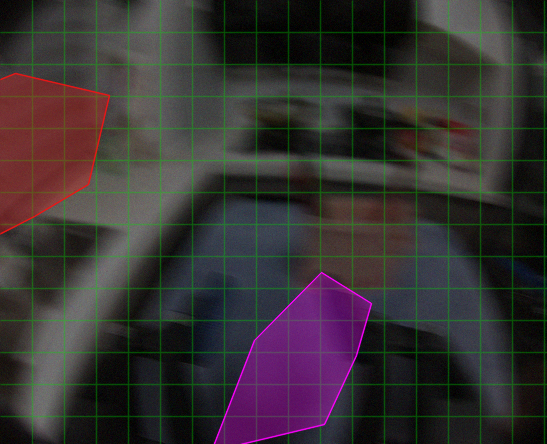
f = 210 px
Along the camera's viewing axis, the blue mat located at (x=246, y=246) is 17.1 inches out.
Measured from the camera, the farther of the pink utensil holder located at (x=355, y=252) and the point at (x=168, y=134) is the point at (x=168, y=134).
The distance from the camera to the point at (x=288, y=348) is 10.2 inches.
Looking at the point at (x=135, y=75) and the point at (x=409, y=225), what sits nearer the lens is the point at (x=409, y=225).
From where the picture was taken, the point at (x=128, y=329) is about 2.4 inches away.
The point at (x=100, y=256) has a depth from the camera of 12.3 inches.
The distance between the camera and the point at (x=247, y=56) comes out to 32.2 inches.
